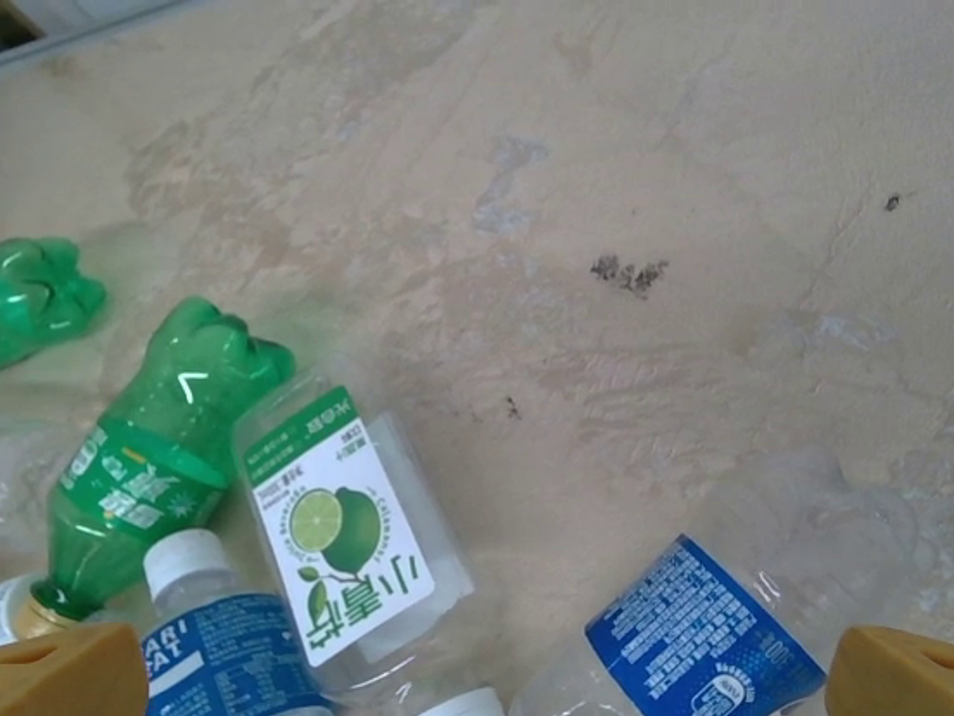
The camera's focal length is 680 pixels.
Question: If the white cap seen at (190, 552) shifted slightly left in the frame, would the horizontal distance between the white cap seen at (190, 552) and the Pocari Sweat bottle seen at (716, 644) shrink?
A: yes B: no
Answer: B

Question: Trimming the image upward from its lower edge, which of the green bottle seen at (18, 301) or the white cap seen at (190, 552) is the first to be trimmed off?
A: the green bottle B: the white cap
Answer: B

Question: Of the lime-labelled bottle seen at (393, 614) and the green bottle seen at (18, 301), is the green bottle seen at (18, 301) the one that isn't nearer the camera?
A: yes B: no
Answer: A

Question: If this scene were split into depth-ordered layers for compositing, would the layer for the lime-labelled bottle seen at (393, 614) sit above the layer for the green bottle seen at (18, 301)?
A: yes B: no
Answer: A

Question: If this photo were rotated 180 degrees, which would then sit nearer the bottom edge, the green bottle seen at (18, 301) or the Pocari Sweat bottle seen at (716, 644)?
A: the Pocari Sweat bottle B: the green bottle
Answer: B

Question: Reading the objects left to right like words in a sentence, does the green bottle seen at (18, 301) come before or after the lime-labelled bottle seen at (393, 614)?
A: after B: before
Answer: B

